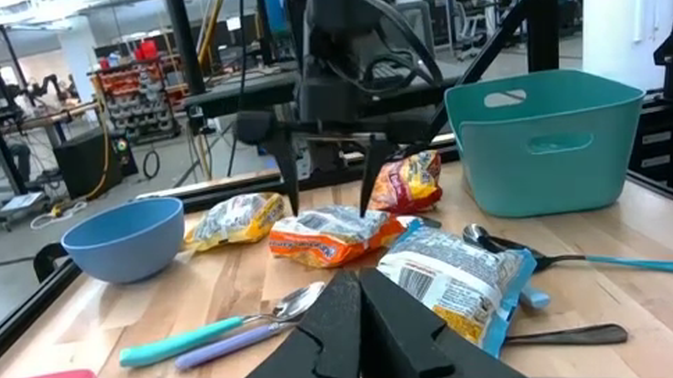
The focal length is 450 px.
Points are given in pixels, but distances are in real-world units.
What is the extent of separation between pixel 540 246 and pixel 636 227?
0.098 m

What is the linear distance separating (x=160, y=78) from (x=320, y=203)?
4.396 m

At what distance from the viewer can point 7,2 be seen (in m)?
4.142

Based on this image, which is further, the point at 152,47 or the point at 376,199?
the point at 152,47

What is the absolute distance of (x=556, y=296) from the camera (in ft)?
1.236

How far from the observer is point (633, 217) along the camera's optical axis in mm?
481

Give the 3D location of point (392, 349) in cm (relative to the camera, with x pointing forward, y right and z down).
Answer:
(7.1, 0.9, 2.6)

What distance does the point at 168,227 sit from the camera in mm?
523

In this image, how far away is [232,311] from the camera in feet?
1.415

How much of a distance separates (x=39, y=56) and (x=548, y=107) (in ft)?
16.741

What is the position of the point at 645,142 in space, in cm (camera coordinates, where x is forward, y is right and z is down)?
(72.6, 48.1, -7.2)

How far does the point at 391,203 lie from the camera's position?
581 mm

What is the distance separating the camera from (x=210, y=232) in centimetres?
57.2

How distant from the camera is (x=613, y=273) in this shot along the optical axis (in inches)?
15.51

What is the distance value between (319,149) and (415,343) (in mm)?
692

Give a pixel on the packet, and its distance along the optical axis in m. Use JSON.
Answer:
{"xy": [330, 238], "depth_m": 0.468}

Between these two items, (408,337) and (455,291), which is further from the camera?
(455,291)
